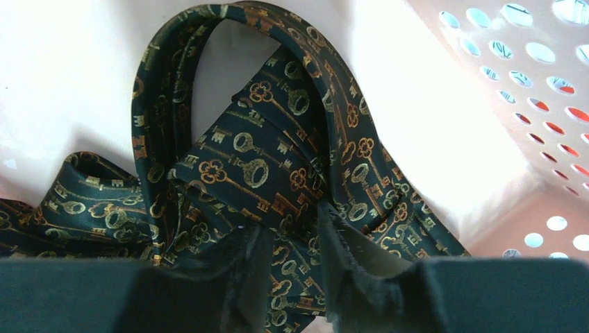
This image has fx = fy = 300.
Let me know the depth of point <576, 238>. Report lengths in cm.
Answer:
15.5
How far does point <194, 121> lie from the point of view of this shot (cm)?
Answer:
13.8
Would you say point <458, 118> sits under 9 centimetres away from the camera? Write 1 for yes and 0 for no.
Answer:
0
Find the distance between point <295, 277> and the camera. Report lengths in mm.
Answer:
162
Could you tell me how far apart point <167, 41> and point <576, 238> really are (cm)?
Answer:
21.0
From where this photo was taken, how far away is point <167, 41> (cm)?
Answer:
9.3
